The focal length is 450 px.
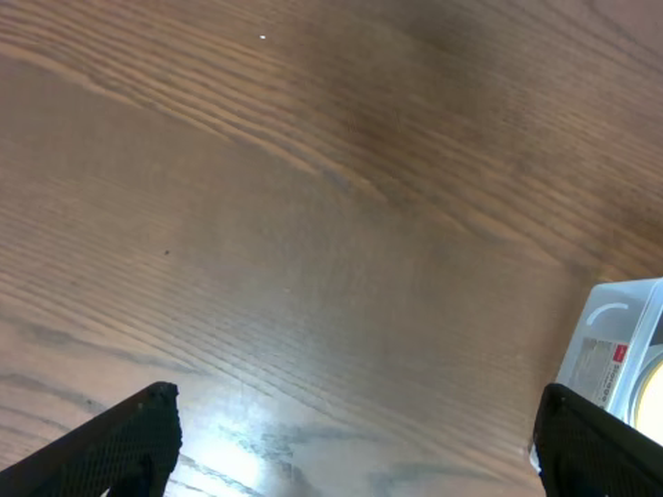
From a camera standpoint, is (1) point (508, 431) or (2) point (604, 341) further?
(1) point (508, 431)

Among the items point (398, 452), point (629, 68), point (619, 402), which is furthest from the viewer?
point (629, 68)

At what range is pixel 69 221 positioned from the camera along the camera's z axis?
0.363m

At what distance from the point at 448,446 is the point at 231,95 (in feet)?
1.107

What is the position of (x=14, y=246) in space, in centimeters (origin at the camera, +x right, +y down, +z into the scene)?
(-24.9, -0.2, 36.0)

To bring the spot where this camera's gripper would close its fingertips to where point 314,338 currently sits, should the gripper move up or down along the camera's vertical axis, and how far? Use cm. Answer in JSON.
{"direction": "down", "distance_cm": 3.9}

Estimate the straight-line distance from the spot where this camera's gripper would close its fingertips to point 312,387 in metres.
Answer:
0.276

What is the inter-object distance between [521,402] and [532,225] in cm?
14.8

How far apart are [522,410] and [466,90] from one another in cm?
27.4

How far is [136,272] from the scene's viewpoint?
362mm

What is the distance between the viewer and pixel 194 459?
0.353 m

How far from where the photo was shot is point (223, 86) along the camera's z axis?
1.227 feet

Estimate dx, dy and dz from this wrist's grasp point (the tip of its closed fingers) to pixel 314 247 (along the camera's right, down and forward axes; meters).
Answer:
(-0.017, -0.034, 0.272)

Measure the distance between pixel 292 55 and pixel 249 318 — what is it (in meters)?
0.220

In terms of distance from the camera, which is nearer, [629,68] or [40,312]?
[40,312]

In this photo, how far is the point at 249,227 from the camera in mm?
366

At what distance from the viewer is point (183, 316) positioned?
36.0 centimetres

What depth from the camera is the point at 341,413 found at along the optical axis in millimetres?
358

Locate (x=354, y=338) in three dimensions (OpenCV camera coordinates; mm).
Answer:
(19, 73, 363)

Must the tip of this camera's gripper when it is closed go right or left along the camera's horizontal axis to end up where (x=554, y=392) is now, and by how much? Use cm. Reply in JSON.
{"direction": "right", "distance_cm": 4.1}

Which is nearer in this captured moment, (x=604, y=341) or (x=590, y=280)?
(x=604, y=341)

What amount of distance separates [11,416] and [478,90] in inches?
18.01

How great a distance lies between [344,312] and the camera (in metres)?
0.364

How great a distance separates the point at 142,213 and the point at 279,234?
0.110 meters

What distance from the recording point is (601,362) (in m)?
0.306

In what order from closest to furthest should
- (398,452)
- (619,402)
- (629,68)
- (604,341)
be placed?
(619,402), (604,341), (398,452), (629,68)

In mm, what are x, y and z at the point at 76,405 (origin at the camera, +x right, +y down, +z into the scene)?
(-197, 122, 353)
